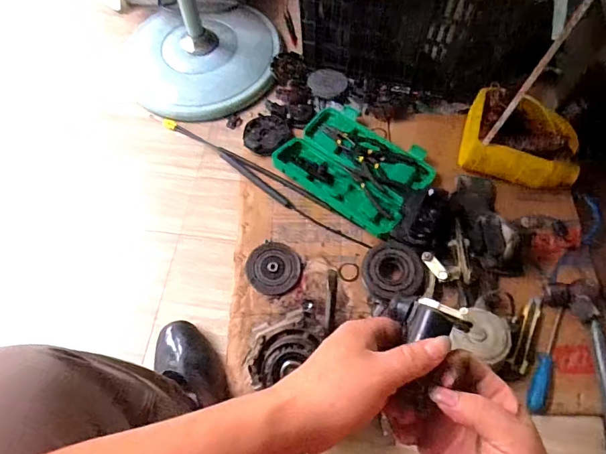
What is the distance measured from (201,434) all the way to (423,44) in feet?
3.033

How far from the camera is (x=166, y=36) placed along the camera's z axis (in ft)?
3.760

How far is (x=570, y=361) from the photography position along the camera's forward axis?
74.8 cm

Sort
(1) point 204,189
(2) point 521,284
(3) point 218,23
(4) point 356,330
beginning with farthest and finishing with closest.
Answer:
(3) point 218,23, (1) point 204,189, (2) point 521,284, (4) point 356,330

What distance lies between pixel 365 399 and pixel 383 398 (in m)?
0.013

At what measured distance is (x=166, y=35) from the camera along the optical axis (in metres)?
1.149

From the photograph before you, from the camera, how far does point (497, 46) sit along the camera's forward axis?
885mm

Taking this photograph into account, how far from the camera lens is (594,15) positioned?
1000mm

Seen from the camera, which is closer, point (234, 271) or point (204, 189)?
point (234, 271)

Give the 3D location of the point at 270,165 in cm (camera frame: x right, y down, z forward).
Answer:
(-7.2, -13.6, 94.0)

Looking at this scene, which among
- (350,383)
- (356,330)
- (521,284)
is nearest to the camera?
(350,383)

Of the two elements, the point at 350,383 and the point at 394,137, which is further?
the point at 394,137

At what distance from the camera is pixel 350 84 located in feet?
3.405

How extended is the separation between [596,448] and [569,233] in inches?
15.34

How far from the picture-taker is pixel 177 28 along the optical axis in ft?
3.765

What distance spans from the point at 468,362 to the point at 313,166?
2.114ft

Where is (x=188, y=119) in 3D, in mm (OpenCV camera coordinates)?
(-283, -265, 1042)

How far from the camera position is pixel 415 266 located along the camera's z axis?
787mm

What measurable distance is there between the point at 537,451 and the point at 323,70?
3.219 feet

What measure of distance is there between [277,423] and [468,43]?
0.877 m

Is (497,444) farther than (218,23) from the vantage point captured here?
No

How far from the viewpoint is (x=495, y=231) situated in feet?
2.575

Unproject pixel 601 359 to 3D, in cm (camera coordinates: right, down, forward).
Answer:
(51.8, 23.1, 73.4)
